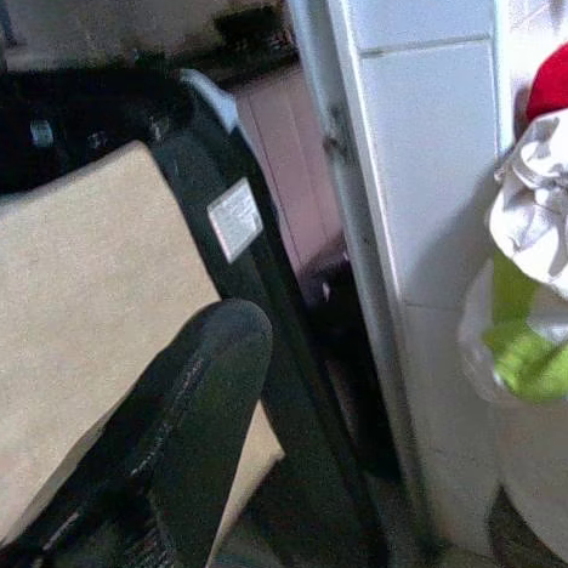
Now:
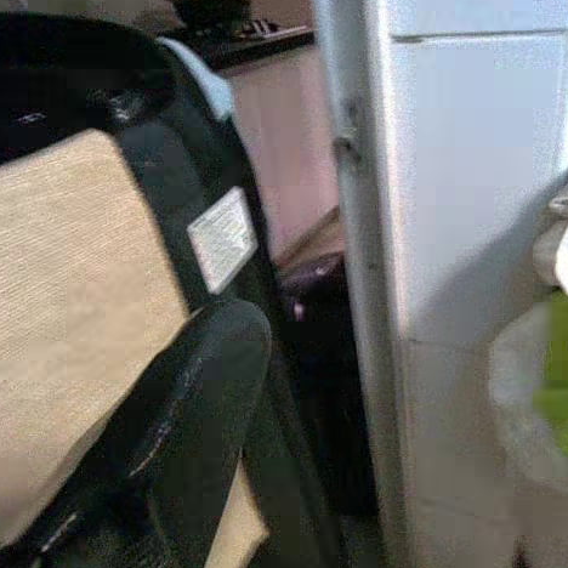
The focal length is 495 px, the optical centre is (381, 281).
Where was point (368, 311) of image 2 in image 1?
[368, 279]
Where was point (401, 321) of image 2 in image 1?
[395, 286]
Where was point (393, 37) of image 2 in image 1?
[361, 53]
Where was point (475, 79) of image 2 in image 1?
[425, 81]
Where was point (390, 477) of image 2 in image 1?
[404, 430]
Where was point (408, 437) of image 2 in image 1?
[414, 391]
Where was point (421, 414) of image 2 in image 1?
[423, 369]
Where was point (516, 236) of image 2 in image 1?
[475, 206]
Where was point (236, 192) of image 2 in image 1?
[242, 182]
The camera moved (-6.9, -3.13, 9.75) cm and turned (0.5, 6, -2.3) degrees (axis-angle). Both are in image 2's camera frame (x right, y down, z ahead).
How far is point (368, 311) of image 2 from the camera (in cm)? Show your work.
Match in image 1: (368, 279)
Lens distortion: small
Corrected for the turn = (368, 279) rotated by (-0.5, -6, 2.3) degrees = (316, 282)
Parallax in x = 316 - 368 = -52 px
Pixels from centre = 316 - 381 = -65 px
Depth = (focal length * move right - pixels from centre * move ahead) / parallax = (495 * (-6.9) - (-65) * 9.75) / (-52) = (-3415.5 - (-633.75)) / (-52) = -2781.75 / (-52) = 53.5 cm
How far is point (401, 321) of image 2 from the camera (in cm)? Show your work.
Match in image 1: (395, 286)
Lens distortion: small
Corrected for the turn = (395, 286) rotated by (-0.5, -6, 2.3) degrees = (343, 290)
Parallax in x = 343 - 401 = -58 px
Pixels from centre = 343 - 381 = -38 px
Depth = (focal length * move right - pixels from centre * move ahead) / parallax = (495 * (-6.9) - (-38) * 9.75) / (-58) = (-3415.5 - (-370.5)) / (-58) = -3045 / (-58) = 52.5 cm
